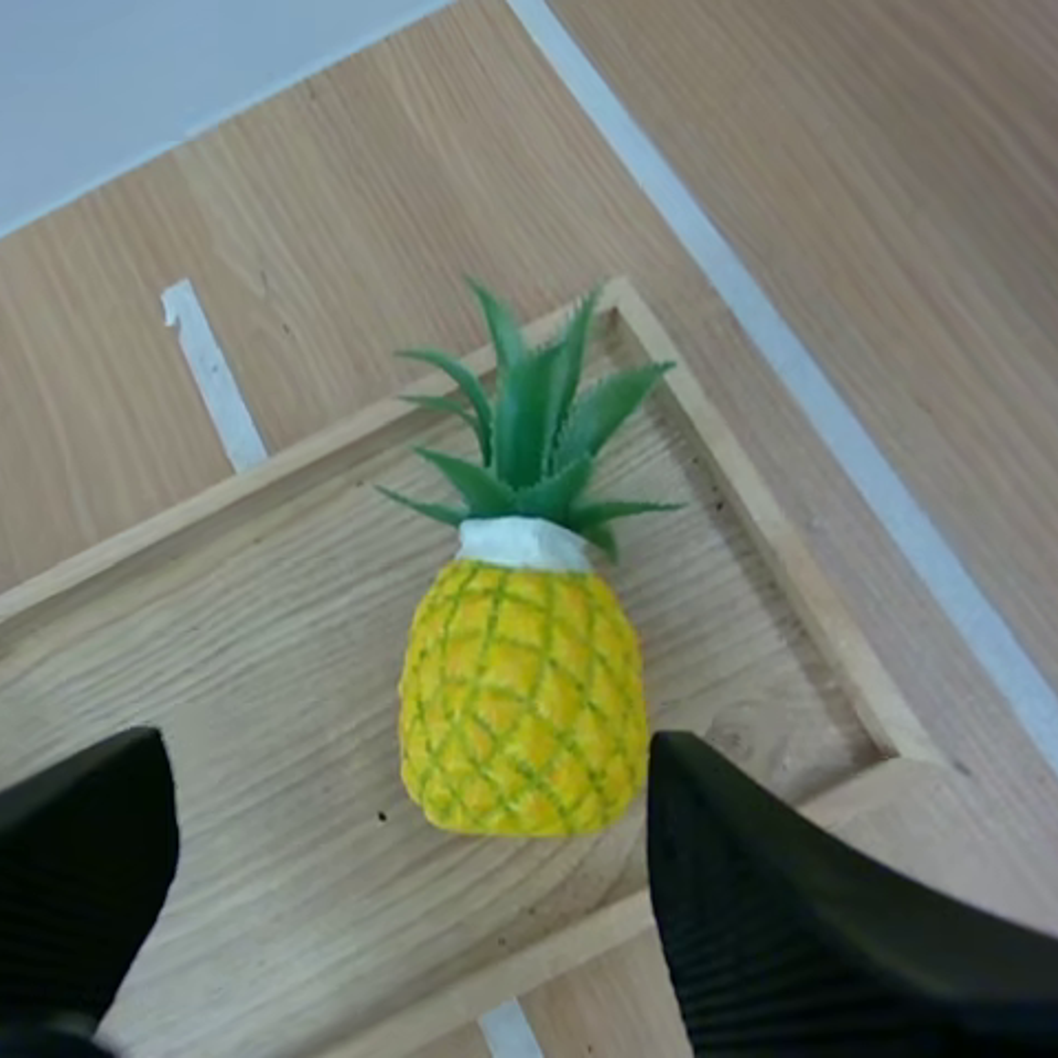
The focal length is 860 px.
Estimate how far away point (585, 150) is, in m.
0.295
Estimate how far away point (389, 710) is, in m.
0.242
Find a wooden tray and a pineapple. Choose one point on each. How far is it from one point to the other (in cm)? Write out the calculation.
Wooden tray: pixel (336, 926), depth ≈ 22.7 cm
Pineapple: pixel (523, 726), depth ≈ 18.0 cm
Offset across the image ≈ 8.1 cm
Depth offset = 22.7 − 18.0 = 4.7 cm
Distance = √(offset across the image² + depth offset²) = √(8.1² + 4.7²) = 9.4 cm
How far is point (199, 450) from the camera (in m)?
0.283
